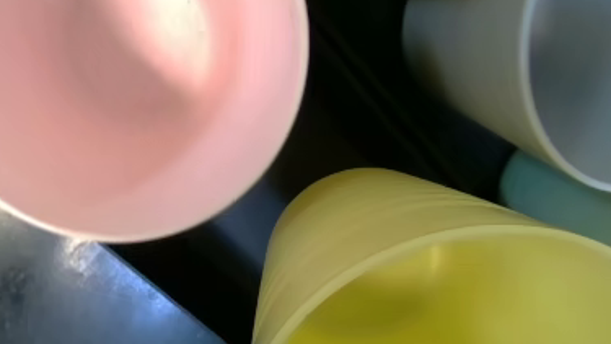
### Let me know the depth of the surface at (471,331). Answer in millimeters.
155 millimeters.

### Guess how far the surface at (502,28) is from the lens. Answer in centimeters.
13.1 centimeters.

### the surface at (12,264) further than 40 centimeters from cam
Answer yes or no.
No.

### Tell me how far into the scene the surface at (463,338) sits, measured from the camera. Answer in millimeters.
155 millimeters.

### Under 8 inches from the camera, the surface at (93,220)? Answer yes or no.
Yes.

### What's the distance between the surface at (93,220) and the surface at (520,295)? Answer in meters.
0.108 meters.

